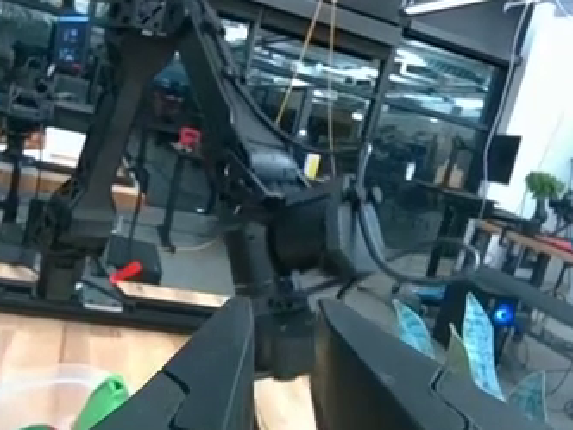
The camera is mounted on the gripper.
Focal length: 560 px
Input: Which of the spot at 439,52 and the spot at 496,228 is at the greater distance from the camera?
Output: The spot at 439,52.
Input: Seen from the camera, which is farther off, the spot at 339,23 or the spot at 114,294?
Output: The spot at 339,23.
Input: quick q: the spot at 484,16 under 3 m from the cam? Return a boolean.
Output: False
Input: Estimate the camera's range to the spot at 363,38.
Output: 4.82 m.
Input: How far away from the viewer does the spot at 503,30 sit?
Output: 5.07 m.
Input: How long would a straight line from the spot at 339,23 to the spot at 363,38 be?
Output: 0.25 m.
